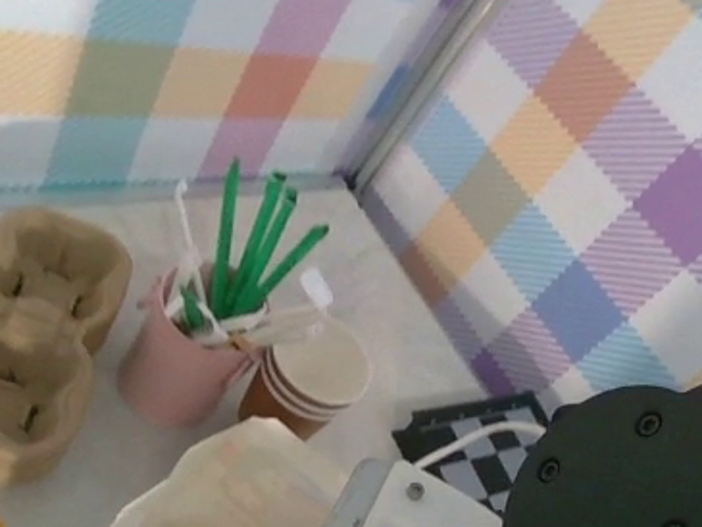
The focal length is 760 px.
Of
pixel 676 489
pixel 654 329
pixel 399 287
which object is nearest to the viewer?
pixel 676 489

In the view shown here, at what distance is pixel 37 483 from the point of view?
1.842 feet

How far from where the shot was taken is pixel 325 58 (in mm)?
846

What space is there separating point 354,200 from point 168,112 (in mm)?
295

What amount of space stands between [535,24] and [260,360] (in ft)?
1.655

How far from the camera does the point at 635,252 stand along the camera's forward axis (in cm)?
79.1

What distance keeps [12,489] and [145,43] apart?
39.8 cm

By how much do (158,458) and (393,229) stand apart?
516 millimetres

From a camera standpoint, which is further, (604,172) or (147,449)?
(604,172)

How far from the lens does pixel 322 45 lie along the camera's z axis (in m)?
0.825

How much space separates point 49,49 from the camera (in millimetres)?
651

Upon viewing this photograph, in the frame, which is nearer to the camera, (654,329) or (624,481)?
(624,481)

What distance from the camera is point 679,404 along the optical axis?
158 millimetres

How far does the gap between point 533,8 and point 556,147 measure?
0.522 feet

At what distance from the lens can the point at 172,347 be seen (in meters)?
0.580

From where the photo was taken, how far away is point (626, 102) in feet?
2.563

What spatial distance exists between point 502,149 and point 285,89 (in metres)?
0.266

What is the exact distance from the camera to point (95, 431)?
61.0cm

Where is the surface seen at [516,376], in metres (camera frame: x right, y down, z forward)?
(0.203, 0.138, 0.920)

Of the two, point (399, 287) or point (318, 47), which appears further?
point (399, 287)

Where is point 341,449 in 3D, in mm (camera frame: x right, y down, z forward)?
(-9, 176, 716)

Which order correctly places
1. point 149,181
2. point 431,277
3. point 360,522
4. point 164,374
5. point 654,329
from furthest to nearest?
point 431,277
point 149,181
point 654,329
point 164,374
point 360,522

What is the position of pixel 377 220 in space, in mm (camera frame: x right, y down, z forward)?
(38, -60, 1047)
